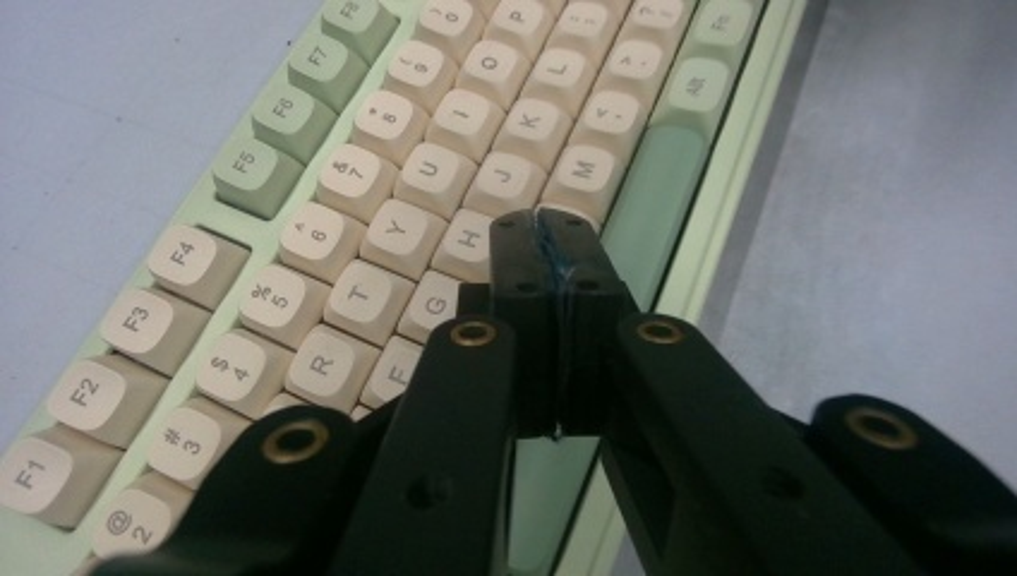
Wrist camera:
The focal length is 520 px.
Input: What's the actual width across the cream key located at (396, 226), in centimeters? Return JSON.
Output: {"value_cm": 1.6}
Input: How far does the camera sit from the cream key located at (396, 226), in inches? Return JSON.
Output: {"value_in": 5.2}
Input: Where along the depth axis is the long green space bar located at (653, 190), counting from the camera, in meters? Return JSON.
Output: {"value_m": 0.131}
